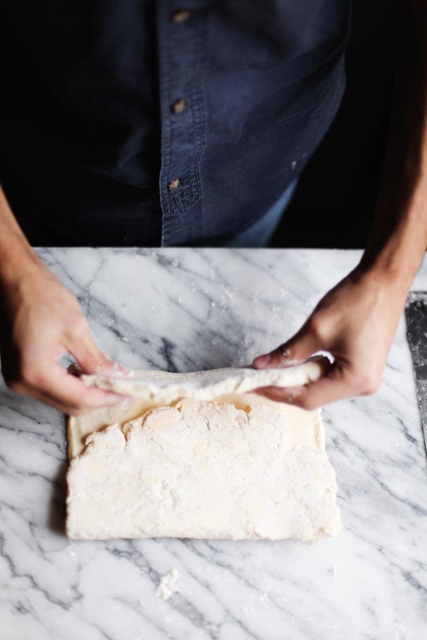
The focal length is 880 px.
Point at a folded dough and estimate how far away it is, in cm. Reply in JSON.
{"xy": [201, 472], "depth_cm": 79.8}
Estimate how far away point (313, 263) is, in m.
0.938
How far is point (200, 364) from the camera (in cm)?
87.8
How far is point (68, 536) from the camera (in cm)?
78.5
